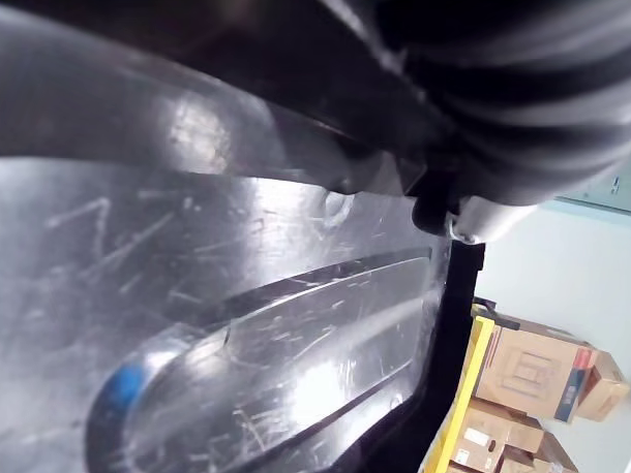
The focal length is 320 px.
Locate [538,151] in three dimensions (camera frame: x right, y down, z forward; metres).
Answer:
(0.053, -0.020, 0.078)

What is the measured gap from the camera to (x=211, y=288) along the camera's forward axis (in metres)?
0.068

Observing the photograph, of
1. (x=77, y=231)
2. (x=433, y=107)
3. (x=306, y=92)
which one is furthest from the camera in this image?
(x=433, y=107)

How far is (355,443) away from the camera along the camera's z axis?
0.138m

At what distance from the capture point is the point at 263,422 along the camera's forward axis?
0.296ft

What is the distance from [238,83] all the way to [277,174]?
0.020m

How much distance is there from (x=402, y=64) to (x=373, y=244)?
0.070 m

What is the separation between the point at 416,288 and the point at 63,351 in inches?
5.75

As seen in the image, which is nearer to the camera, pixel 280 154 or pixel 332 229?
pixel 280 154

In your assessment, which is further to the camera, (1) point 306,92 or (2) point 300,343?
(2) point 300,343

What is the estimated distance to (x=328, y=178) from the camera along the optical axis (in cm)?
9.0

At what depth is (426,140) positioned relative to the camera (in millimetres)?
106

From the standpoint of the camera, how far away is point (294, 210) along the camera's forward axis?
0.084 metres

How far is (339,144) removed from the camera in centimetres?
8.9

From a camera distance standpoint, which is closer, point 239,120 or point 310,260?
point 239,120

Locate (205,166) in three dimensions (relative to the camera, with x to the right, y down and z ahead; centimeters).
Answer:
(-2.1, -1.3, 6.2)

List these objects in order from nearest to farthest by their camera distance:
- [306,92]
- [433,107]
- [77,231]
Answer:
1. [77,231]
2. [306,92]
3. [433,107]

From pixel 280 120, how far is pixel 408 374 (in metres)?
0.150

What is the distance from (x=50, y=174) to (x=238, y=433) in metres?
0.074

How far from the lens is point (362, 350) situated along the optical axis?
130mm

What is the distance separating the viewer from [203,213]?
2.52 inches

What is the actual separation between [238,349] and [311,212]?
0.133 ft

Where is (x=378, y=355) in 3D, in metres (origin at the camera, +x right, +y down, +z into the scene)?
(0.028, 0.054, 0.142)
